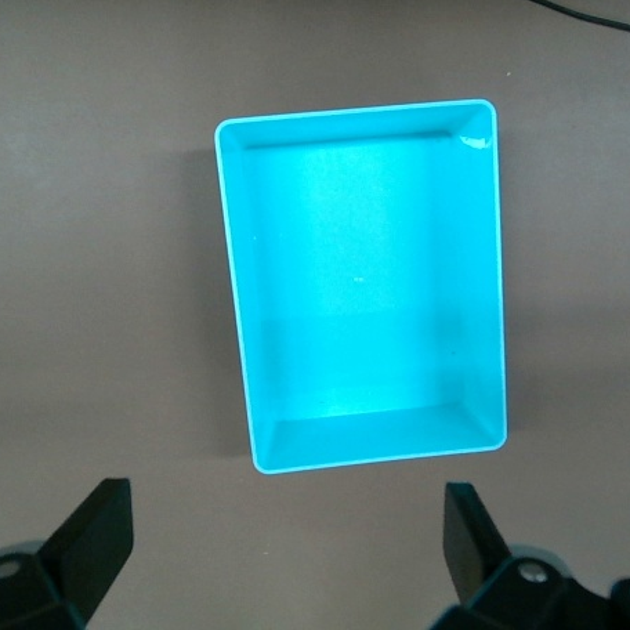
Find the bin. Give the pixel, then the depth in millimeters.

(478, 120), 461mm

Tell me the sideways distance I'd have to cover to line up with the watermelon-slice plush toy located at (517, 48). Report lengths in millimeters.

Watermelon-slice plush toy not visible.

